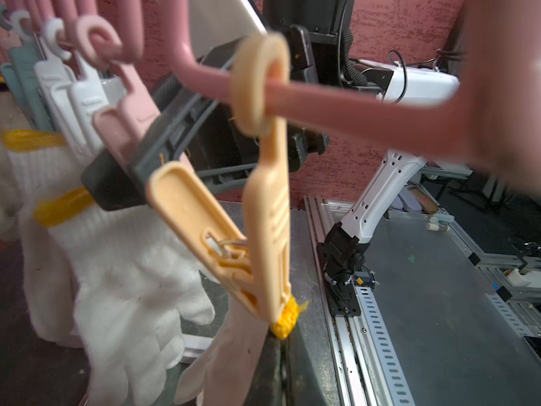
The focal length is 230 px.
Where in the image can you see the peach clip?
(269, 218)

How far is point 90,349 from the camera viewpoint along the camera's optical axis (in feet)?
0.52

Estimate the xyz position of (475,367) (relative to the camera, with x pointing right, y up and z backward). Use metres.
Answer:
(0.422, -0.316, -0.445)

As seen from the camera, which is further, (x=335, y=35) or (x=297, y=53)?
(x=335, y=35)

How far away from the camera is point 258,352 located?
0.379 feet

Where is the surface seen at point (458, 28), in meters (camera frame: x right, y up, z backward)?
(0.460, 0.400, -0.527)

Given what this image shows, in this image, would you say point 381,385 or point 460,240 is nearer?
point 381,385

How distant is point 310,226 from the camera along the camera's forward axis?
715 millimetres

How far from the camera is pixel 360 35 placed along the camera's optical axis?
547 millimetres

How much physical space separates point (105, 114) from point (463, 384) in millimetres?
653

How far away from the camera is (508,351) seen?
0.48 m

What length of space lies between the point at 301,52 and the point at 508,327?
2.551 ft

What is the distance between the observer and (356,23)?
1.754 ft

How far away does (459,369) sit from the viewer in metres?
0.44

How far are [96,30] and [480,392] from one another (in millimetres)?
684

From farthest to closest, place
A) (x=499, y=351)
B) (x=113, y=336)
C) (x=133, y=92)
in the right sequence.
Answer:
(x=499, y=351), (x=113, y=336), (x=133, y=92)

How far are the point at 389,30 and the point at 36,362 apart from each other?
0.93 m

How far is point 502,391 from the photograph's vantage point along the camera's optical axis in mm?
417
